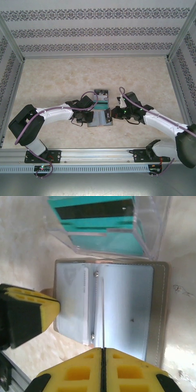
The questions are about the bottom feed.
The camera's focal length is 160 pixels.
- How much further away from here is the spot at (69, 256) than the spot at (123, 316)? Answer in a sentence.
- The spot at (69, 256) sits 5.6 cm further back.
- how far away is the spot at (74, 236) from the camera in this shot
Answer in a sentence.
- It's about 17.0 cm away.
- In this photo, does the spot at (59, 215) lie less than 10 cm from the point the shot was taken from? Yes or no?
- No
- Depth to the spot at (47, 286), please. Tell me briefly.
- Roughly 24.8 cm from the viewpoint.
